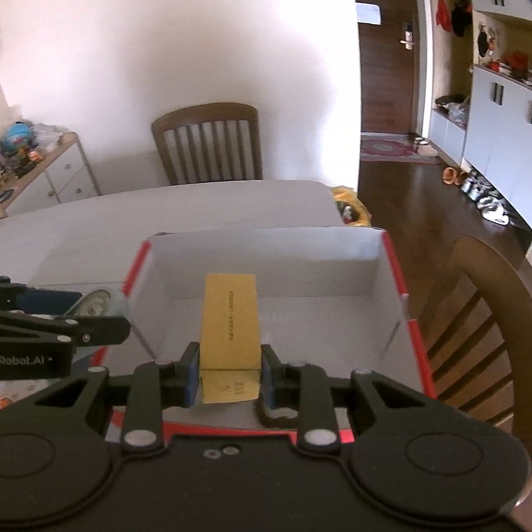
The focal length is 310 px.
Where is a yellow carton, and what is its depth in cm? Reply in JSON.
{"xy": [230, 319], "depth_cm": 14.1}
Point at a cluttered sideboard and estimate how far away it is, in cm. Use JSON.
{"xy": [33, 163], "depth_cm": 104.3}
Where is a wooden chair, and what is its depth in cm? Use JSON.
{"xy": [209, 143], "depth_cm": 123.9}
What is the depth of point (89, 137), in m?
1.237
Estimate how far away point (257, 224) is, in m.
0.527
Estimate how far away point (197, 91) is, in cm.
108.7
